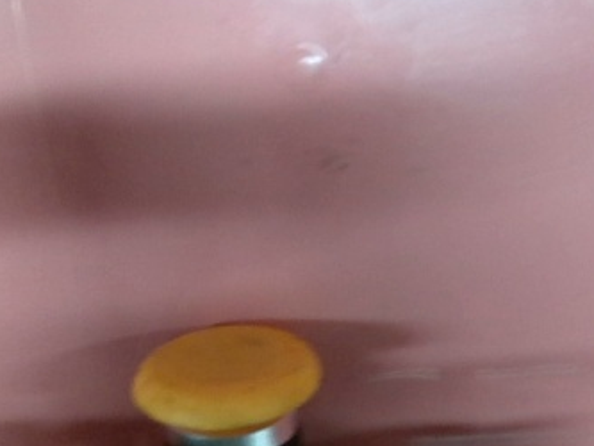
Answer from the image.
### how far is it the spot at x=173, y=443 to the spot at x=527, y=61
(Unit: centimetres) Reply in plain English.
It's about 11.1 centimetres.

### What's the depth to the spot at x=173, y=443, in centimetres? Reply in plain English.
14.5 centimetres or so.

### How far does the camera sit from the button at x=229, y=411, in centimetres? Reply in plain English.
It's roughly 13.7 centimetres from the lens.

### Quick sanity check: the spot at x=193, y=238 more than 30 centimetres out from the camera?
no

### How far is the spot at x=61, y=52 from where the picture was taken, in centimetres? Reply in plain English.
I'd say 15.4 centimetres.

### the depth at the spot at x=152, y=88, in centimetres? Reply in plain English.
It's about 15.5 centimetres away.

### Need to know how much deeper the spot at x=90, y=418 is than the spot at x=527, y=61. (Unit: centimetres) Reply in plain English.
It's 3.0 centimetres deeper.

